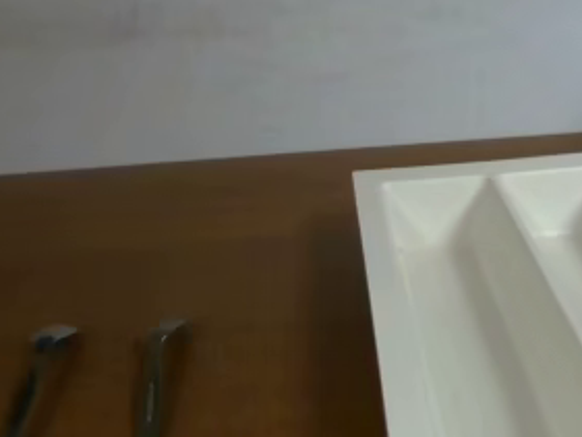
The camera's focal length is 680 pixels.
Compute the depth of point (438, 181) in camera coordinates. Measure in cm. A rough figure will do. 44 cm
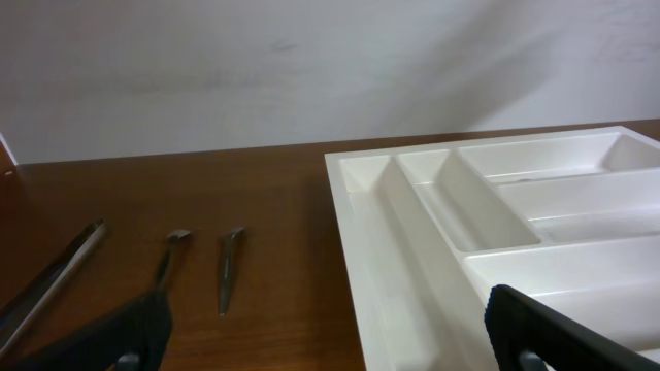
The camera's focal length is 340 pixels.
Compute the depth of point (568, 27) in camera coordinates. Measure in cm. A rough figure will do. 55 cm
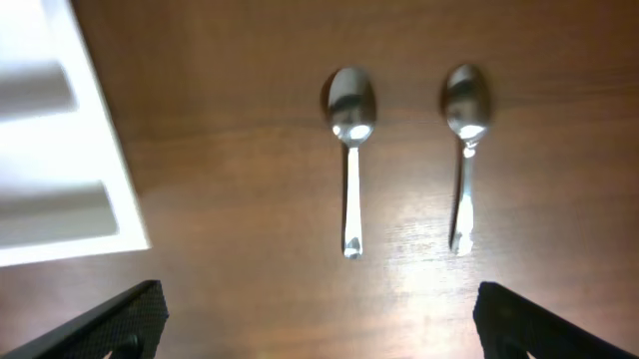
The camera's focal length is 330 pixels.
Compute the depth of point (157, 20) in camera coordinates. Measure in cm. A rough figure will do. 25 cm
